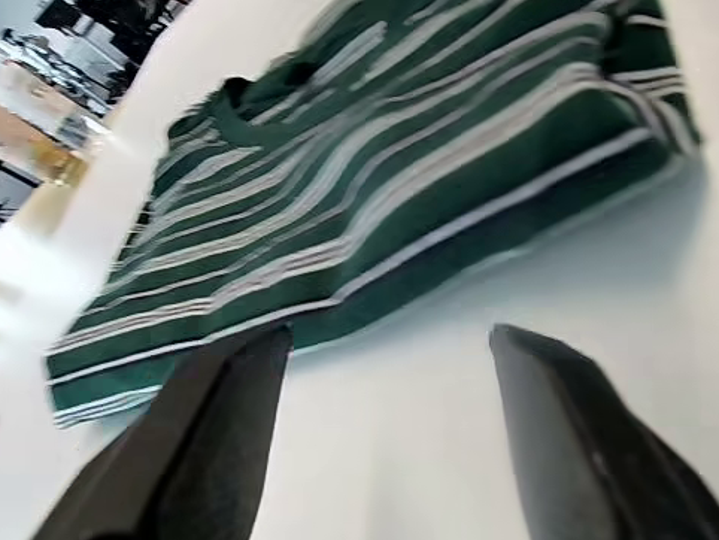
Which is nearer in depth, the surface at (97, 410) or the folded T-shirt located at (397, 185)? the folded T-shirt located at (397, 185)
The surface at (591, 296) or the surface at (254, 312): which one is nearer the camera? the surface at (591, 296)
Guess how far the surface at (361, 463) is from the lens. 14 cm
Next, the distance between the folded T-shirt located at (397, 185) and the surface at (591, 296). 7 cm
For this image, determine the depth of the surface at (531, 182). 12 cm
From this vantage point, how far off is the surface at (652, 38)? 14 cm
